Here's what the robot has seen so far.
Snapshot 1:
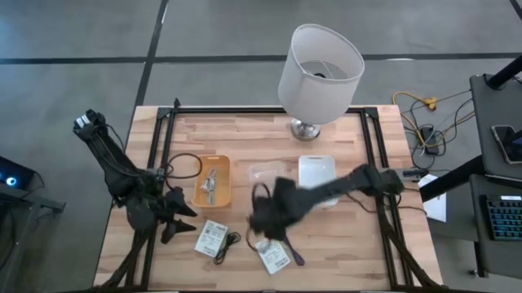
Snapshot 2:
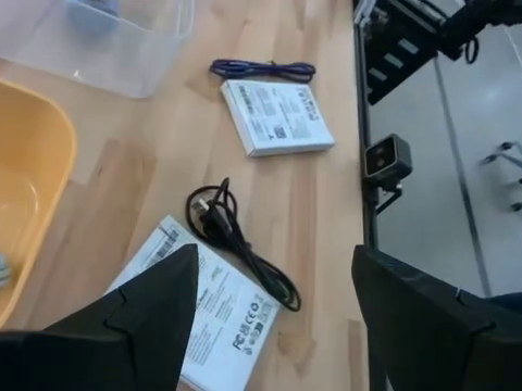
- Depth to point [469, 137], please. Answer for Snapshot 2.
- 114.0 in.
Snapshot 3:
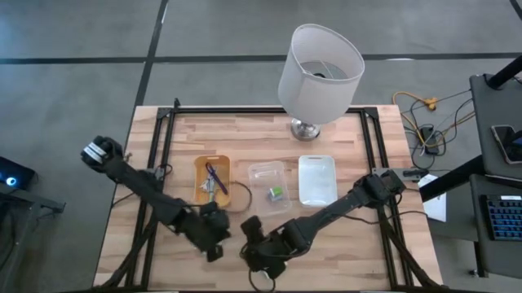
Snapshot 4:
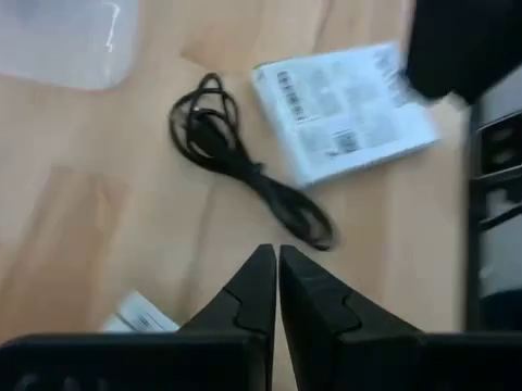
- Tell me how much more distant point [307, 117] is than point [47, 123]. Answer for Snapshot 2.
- 8.5 in.
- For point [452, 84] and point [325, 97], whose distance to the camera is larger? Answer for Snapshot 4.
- Point [325, 97].
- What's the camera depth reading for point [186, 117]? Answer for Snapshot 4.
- 8.4 in.
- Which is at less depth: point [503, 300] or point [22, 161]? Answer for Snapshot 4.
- Point [22, 161].
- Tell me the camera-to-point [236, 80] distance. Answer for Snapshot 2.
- 14.7 in.
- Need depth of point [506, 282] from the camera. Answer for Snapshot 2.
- 89.0 in.
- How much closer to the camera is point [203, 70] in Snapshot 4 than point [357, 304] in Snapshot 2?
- 4.5 in.
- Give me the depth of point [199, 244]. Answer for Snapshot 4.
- 7.9 in.
